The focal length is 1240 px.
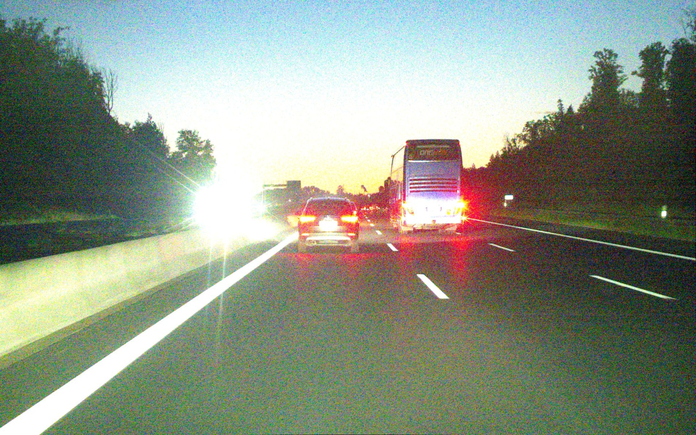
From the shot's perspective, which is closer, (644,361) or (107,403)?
(107,403)

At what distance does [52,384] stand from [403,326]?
226 inches

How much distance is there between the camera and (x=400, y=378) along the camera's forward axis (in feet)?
34.6

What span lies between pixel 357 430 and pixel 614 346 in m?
5.57

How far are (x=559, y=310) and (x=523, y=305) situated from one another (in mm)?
1025

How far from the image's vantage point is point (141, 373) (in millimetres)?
10749

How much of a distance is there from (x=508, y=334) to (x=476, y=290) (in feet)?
20.6

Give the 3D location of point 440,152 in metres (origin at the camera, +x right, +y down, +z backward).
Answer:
(3.88, -2.47, -50.86)

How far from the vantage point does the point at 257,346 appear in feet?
41.7

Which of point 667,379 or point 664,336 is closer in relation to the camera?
point 667,379

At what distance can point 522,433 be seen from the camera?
807cm

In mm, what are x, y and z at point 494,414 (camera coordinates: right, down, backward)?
(1037, 1401, -8680)

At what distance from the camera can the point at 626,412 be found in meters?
8.95

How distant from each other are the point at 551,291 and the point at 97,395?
1200 cm

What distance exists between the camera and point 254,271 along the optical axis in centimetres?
2534

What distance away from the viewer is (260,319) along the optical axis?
1547cm

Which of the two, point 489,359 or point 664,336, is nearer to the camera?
point 489,359

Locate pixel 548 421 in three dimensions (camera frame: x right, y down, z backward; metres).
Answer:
(1.38, 1.41, -8.45)

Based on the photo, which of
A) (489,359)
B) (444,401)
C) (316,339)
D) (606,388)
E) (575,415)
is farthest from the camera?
(316,339)

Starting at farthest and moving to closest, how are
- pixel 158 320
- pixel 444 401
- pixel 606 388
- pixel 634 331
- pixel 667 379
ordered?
pixel 158 320 > pixel 634 331 > pixel 667 379 > pixel 606 388 > pixel 444 401

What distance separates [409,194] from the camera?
56714 mm

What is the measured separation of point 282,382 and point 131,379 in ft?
4.13

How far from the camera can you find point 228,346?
492 inches
